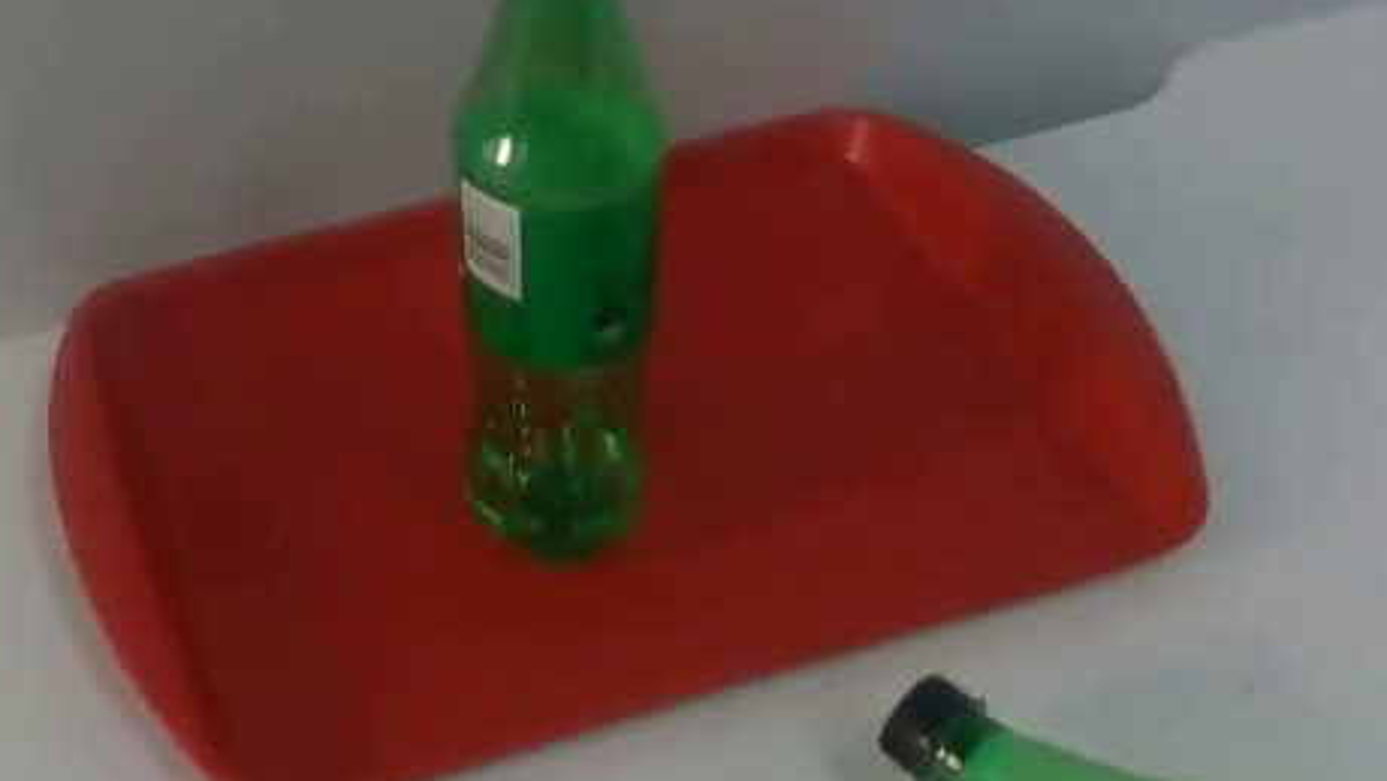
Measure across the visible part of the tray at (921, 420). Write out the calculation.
Actual size: about 38.3 cm
Edge pixels: (85, 582), (1128, 292)
Size in the image = sqrt((1128 - 85)^2 + (582 - 292)^2) = 1083 px
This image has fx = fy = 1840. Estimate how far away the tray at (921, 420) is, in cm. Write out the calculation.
Distance = focal length * actual size / size in the image = 1840 * 38.3 / 1083 = 65.1 cm
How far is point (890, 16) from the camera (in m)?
0.748
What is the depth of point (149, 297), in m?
0.702
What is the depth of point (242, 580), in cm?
62.0
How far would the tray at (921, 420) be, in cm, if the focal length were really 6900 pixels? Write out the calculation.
Distance = focal length * actual size / size in the image = 6900 * 38.3 / 1083 = 244.0 cm
